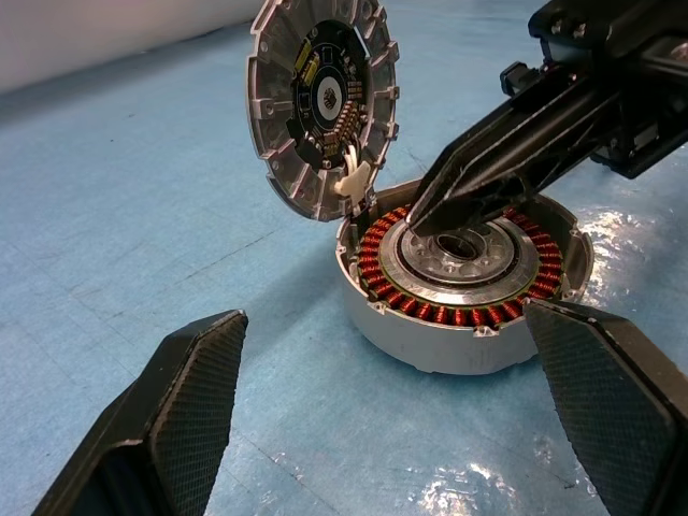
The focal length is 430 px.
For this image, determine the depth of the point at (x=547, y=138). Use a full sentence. The z-distance from the camera to the point at (x=547, y=138) is 134 millimeters.
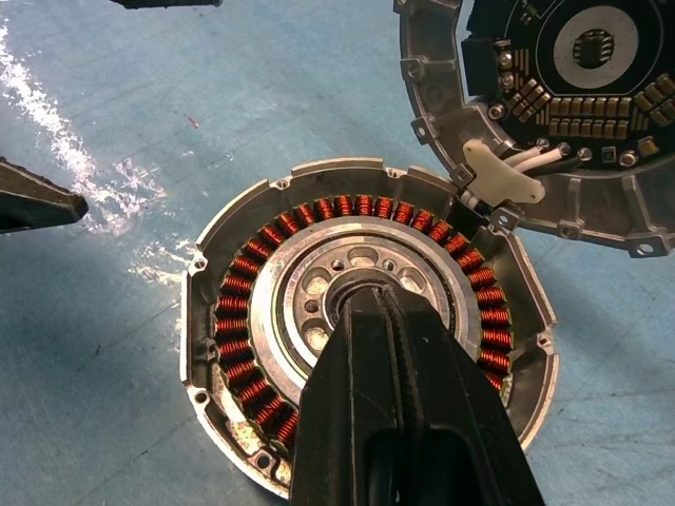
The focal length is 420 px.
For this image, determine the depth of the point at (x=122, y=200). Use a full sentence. The z-distance from the camera to the point at (x=122, y=200) is 167 millimeters.
